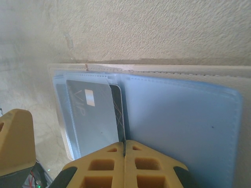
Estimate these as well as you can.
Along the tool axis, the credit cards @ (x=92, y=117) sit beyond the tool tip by 0.9 in.
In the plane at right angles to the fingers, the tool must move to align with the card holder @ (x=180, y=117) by 0.9 in to the right and 1.3 in up.
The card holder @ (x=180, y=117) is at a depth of 2.6 in.
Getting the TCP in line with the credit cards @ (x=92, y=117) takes 0.9 in to the left and 0.3 in up.
